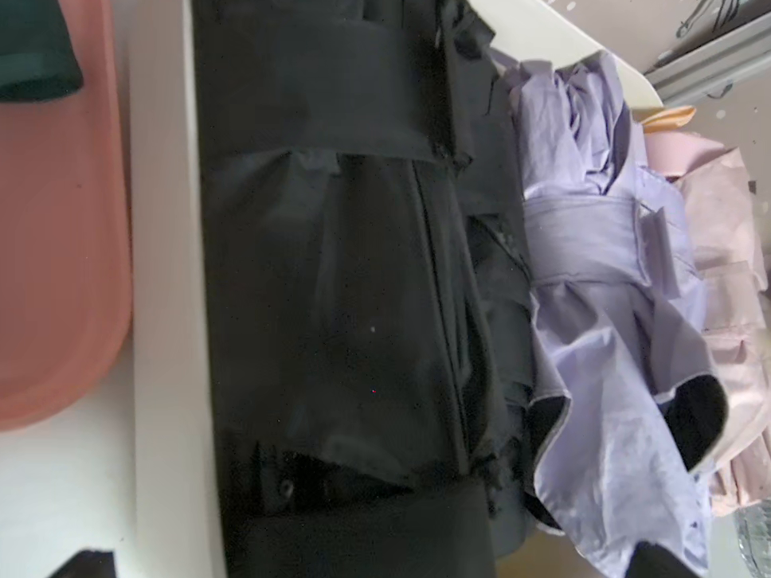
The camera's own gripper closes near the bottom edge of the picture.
the pink tray at 33,293 left/right of gripper:
Left.
fingertip centering move for the black umbrella at 328,255:
0.01 meters to the left / 0.04 meters up.
TCP to the pink tray at 33,293 along tool axis:
0.08 meters.
remaining stroke from the fingertips to the black umbrella at 328,255:
0.04 meters.
